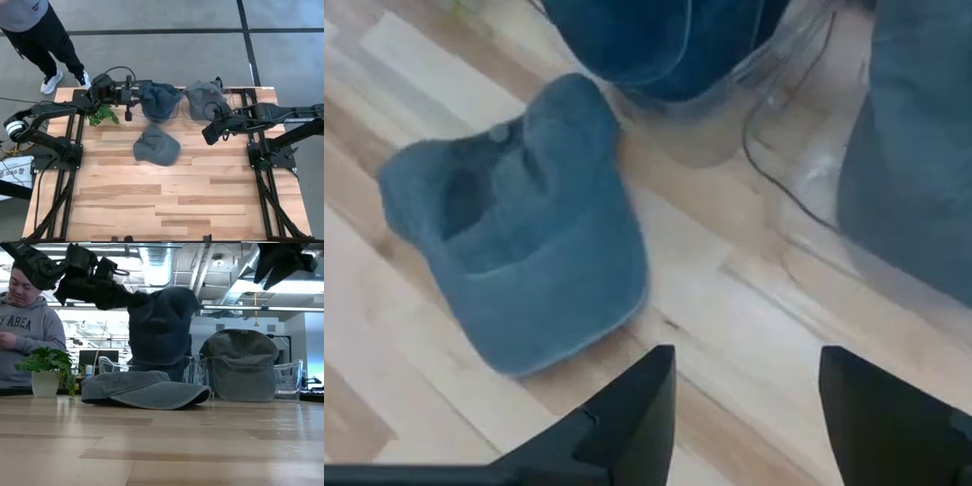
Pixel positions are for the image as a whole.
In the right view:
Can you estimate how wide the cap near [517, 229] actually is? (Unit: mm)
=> 150 mm
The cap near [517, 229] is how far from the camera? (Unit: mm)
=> 331 mm
